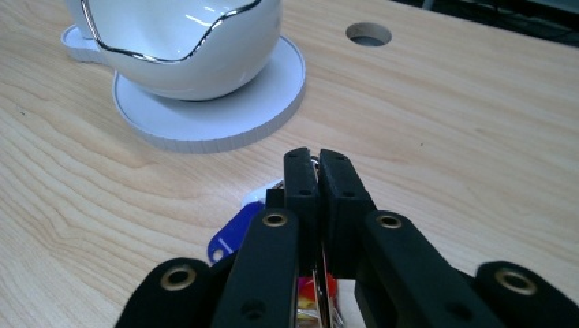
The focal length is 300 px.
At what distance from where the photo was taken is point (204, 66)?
185 mm

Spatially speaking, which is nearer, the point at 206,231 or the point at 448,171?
the point at 206,231

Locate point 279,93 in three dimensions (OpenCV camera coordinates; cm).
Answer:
(-0.7, -5.9, 24.5)

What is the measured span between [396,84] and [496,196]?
126mm

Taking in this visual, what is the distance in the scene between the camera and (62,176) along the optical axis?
21.5 cm

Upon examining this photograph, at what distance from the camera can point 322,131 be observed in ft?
0.782

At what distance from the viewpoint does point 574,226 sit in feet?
0.634

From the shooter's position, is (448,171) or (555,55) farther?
(555,55)

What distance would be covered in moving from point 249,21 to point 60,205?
177mm

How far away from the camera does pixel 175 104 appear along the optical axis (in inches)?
9.40

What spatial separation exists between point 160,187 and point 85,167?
0.064 metres

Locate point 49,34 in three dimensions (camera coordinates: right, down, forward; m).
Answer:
(-0.261, -0.142, 0.322)

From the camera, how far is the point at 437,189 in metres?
0.208

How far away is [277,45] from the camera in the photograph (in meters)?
0.284

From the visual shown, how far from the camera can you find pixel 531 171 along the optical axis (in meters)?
0.217

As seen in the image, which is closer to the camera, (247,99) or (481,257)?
(481,257)

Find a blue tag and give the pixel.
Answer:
[235,233]

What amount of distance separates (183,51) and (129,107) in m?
0.063
